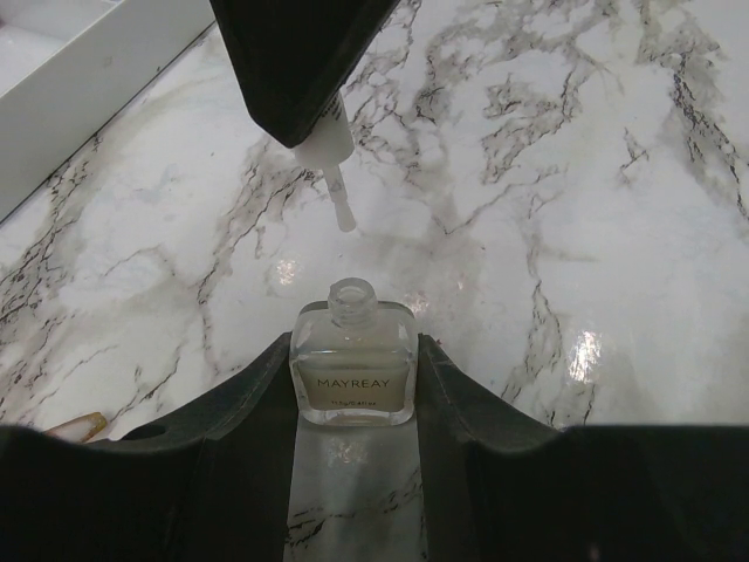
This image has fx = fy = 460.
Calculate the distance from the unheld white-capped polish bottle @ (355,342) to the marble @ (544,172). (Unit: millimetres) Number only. 126
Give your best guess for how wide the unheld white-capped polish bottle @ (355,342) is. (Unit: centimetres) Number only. 3.4
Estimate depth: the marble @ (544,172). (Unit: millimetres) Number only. 197
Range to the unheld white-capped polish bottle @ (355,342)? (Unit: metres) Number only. 0.123
